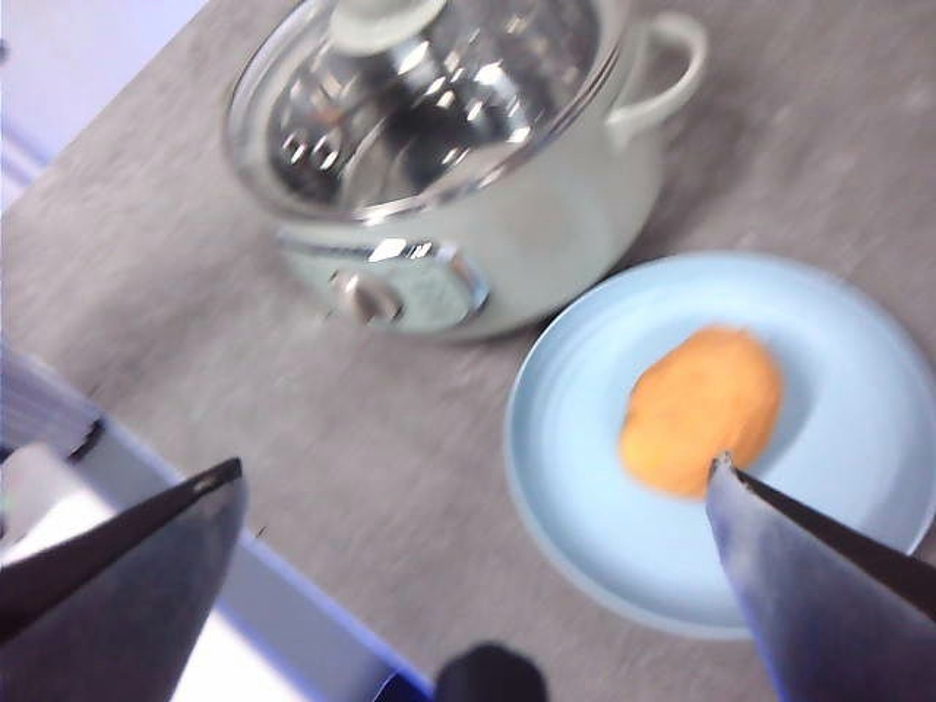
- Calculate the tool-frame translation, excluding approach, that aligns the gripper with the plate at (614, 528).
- right 6.9 cm, down 13.2 cm
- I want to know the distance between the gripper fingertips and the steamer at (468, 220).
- 20.2 cm
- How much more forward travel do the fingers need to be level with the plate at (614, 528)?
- 16.1 cm
